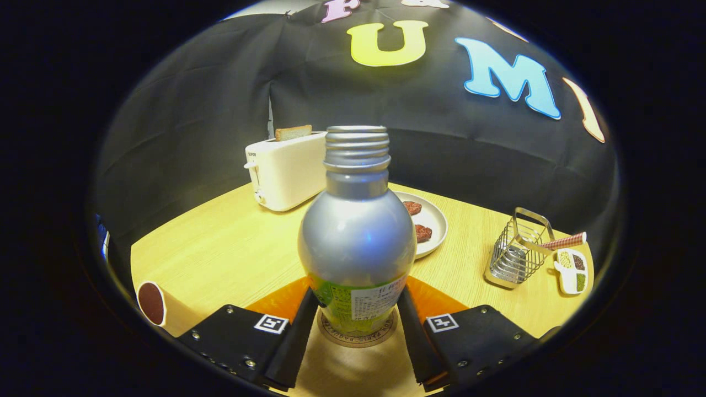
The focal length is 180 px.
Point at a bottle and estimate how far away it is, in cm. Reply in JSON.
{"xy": [357, 237], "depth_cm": 7.0}
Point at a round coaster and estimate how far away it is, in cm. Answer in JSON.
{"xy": [356, 341], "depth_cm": 12.8}
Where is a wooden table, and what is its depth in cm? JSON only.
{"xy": [220, 248], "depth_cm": 27.2}
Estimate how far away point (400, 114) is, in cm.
47.3
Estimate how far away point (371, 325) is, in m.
0.11
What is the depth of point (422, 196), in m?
0.41
